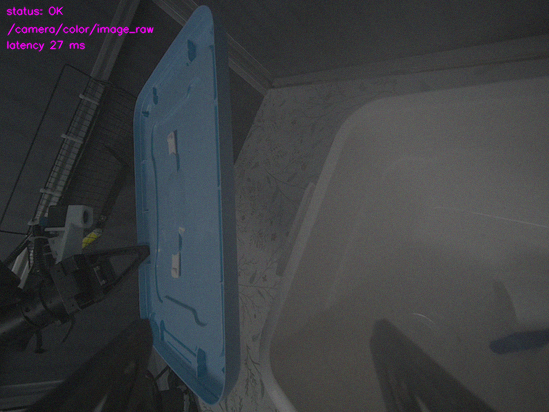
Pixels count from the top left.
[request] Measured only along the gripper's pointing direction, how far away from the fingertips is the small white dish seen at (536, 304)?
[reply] 6.2 centimetres.
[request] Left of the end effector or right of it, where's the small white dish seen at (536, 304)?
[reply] Right.
